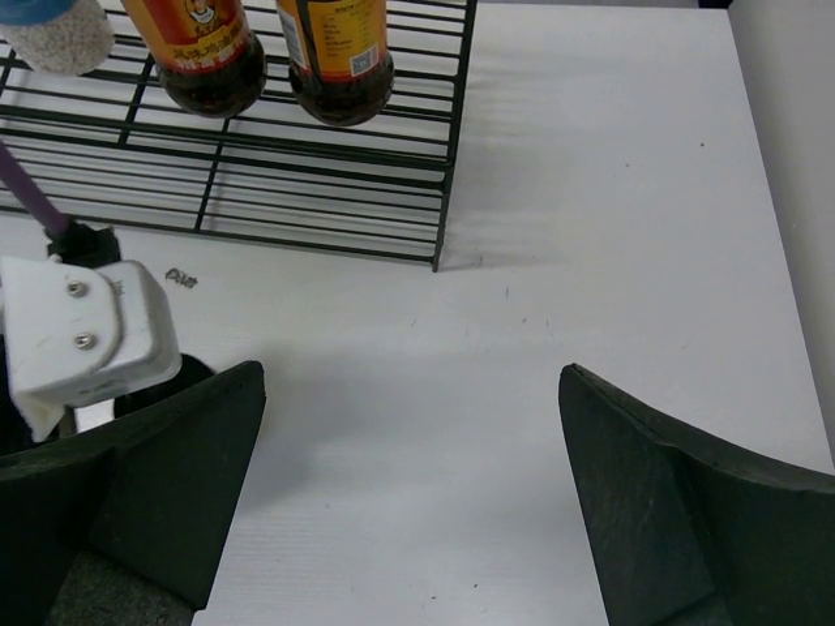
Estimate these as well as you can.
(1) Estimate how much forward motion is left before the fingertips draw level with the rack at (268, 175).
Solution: Only counting the approach direction, the rack at (268, 175) is forward of the fingertip plane by 316 millimeters.
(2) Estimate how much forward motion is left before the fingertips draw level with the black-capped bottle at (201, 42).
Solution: Only counting the approach direction, the black-capped bottle at (201, 42) is forward of the fingertip plane by 201 millimeters.
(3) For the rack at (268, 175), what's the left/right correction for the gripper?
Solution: To be in line with the rack at (268, 175), the fingertips should slide 145 millimeters to the left.
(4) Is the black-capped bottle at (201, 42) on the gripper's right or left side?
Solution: Relative to the end effector, the black-capped bottle at (201, 42) falls on the left.
